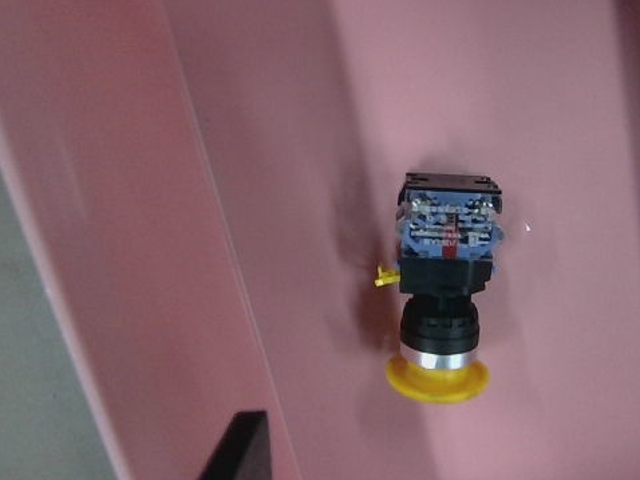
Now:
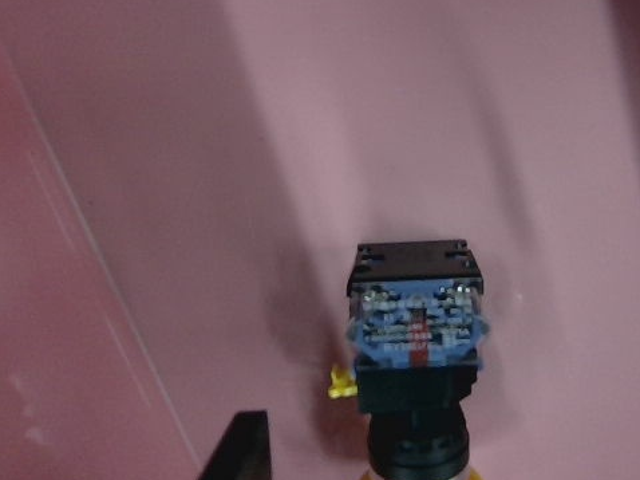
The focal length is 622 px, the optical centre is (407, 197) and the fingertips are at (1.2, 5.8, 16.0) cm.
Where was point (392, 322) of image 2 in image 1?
[433, 222]
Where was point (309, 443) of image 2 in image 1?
[351, 332]
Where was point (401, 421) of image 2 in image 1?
[429, 304]
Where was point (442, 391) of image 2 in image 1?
[464, 280]
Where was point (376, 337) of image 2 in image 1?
[419, 233]
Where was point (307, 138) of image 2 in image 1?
[376, 87]
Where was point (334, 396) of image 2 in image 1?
[379, 284]
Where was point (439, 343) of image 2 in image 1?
[466, 242]
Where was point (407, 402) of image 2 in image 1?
[437, 287]
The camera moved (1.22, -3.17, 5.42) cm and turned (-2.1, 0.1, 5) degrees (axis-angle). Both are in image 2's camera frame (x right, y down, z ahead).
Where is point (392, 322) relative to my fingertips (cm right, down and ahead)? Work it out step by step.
In image 1: (433, 222)
Lens distortion: small
Corrected for the turn = (433, 222) rotated by (2.1, -0.1, -5) degrees = (433, 197)
Disparity in y = 197 - 322 = -125 px
Pixels from centre = 197 - 197 = 0 px
Depth = (focal length * move down - pixels from centre * move ahead) / disparity = (622 * (-3.17) - 0 * 5.42) / (-125) = (-1971.74 - 0) / (-125) = -1971.74 / (-125) = 15.8 cm
Right of the camera = (x - centre x) * depth / focal length = (392 - 407) * 15.8 / 622 = -0.4 cm
Down from the camera = (y - centre y) * depth / focal length = (322 - 197) * 15.8 / 622 = 3.2 cm
From the fingertips = (right, down, depth) - fingertips = (-0.4, 3.2, 15.8) - (1.2, 5.8, 16.0) = (-1.6, -2.6, -0.2) cm
Between the fingers? no
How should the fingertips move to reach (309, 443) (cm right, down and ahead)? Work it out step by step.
In image 1: (351, 332)
Lens distortion: small
Corrected for the turn = (351, 332) rotated by (2.1, -0.1, -5) degrees = (361, 313)
Disparity in y = 313 - 443 = -130 px
Pixels from centre = 313 - 197 = 116 px
Depth = (focal length * move down - pixels from centre * move ahead) / disparity = (622 * (-3.17) - 116 * 5.42) / (-130) = (-1971.74 - 628.72) / (-130) = -2600.46 / (-130) = 20.0 cm
Right of the camera = (x - centre x) * depth / focal length = (309 - 407) * 20.0 / 622 = -3.2 cm
Down from the camera = (y - centre y) * depth / focal length = (443 - 197) * 20.0 / 622 = 7.9 cm
From the fingertips = (right, down, depth) - fingertips = (-3.2, 7.9, 20.0) - (1.2, 5.8, 16.0) = (-4.4, 2.1, 4.0) cm
Between the fingers? no
